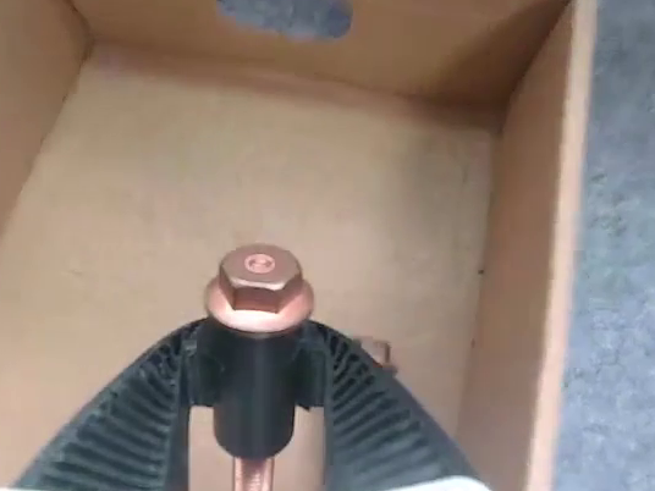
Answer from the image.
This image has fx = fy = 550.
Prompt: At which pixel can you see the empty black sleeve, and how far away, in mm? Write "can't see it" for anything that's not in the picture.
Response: can't see it

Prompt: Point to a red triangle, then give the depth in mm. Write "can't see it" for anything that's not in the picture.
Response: can't see it

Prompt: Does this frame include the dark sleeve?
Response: yes

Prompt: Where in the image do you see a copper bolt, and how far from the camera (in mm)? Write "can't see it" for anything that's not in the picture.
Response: (259, 287), 103 millimetres

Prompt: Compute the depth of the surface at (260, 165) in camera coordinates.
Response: Approximately 213 millimetres.

